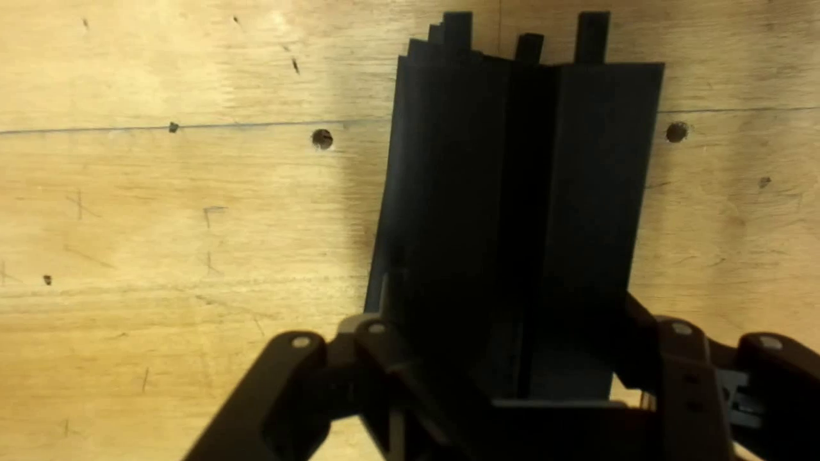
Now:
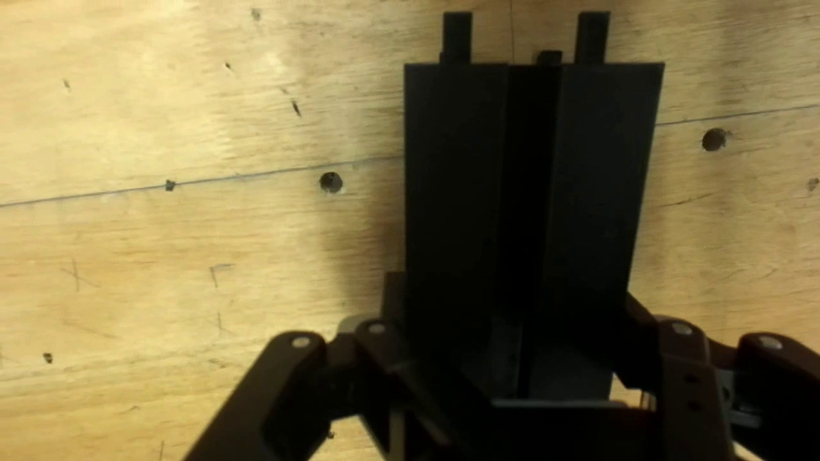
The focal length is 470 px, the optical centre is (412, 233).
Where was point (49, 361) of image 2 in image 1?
[48, 283]
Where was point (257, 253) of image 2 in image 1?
[248, 199]
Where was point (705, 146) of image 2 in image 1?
[668, 137]
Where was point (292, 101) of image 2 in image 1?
[292, 58]
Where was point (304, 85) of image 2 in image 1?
[304, 44]
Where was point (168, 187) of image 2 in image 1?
[171, 129]
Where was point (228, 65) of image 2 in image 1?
[236, 19]
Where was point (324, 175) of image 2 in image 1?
[316, 131]
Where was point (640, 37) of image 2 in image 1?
[617, 29]
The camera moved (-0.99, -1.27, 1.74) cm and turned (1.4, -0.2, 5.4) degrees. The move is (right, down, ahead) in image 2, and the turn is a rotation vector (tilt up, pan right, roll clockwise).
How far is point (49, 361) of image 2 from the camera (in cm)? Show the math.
In image 1: (48, 283)
Lens distortion: small
With the camera's turn undone = (48, 283) rotated by (-1.4, 0.2, -5.4) degrees = (56, 329)
Disparity in y = 329 - 361 = -32 px
Pixels from centre = 329 - 233 = 96 px
Depth = (focal length * move down - pixels from centre * move ahead) / disparity = (470 * (-1.27) - 96 * 1.74) / (-32) = (-596.9 - 167.04) / (-32) = -763.94 / (-32) = 23.9 cm
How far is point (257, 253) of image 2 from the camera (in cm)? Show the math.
In image 1: (248, 199)
Lens distortion: small
With the camera's turn undone = (248, 199) rotated by (-1.4, 0.2, -5.4) degrees = (248, 226)
Disparity in y = 226 - 253 = -27 px
Pixels from centre = 226 - 233 = -7 px
Depth = (focal length * move down - pixels from centre * move ahead) / disparity = (470 * (-1.27) - (-7) * 1.74) / (-27) = (-596.9 - (-12.18)) / (-27) = -584.72 / (-27) = 21.7 cm
